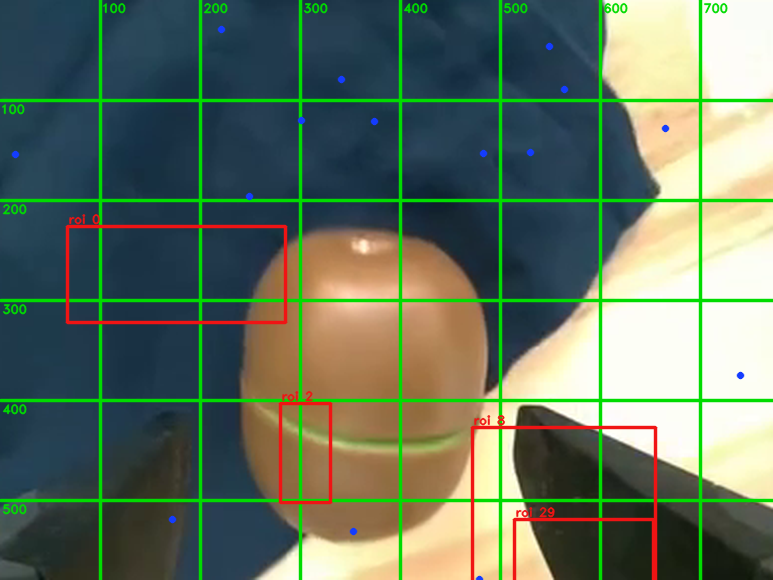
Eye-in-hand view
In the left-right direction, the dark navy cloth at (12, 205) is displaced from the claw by 3 in to the left.
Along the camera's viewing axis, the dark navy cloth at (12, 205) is 6 in out.
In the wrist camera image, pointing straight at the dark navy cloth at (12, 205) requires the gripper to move up.
